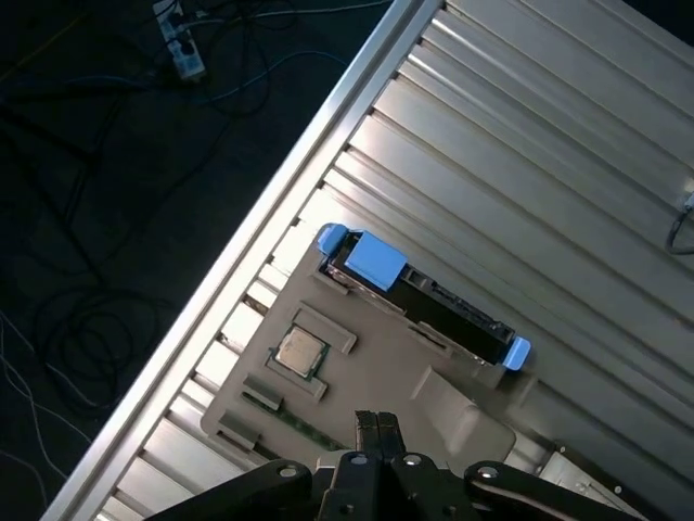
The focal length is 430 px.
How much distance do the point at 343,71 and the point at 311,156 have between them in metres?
0.932

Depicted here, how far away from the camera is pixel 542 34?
1.266 feet

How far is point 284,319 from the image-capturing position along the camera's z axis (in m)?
0.363

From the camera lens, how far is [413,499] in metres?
0.094

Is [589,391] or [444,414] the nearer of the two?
[444,414]

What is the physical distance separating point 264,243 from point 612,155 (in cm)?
32.2

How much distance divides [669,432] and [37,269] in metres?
1.383

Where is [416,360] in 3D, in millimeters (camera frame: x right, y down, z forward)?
(60, 81, 366)

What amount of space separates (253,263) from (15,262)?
3.733 feet

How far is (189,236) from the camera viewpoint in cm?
116.8

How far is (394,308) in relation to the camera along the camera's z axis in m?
0.224

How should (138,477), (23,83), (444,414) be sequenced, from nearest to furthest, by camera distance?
(444,414)
(138,477)
(23,83)

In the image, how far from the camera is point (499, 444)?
0.745 feet

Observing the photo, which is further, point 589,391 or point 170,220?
point 170,220

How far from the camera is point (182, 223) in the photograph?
1168 mm

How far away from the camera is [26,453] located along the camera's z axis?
3.839 feet

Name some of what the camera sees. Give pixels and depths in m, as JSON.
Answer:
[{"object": "processor chip", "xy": [300, 352], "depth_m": 0.355}, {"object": "disk", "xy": [434, 307], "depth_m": 0.220}, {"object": "grey holder tray", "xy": [380, 375], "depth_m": 0.365}]

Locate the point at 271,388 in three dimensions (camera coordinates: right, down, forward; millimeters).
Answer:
(-63, 102, 359)
